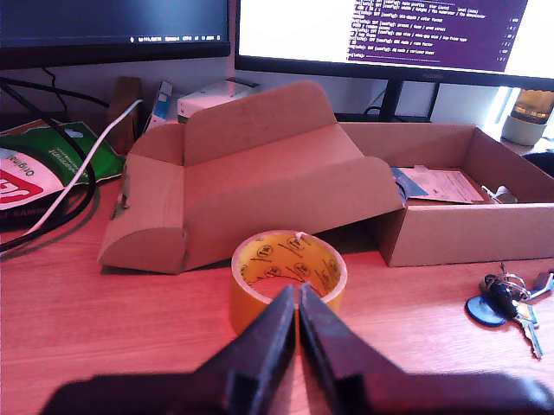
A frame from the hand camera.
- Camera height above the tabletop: 24.0cm.
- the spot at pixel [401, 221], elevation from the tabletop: 5.5cm.
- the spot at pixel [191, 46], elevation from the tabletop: 13.5cm.
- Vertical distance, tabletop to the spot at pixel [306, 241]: 4.8cm.
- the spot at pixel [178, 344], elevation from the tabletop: 0.0cm.
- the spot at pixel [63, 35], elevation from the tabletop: 15.8cm.
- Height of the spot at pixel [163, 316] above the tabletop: 0.0cm.
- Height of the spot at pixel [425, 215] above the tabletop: 6.3cm.
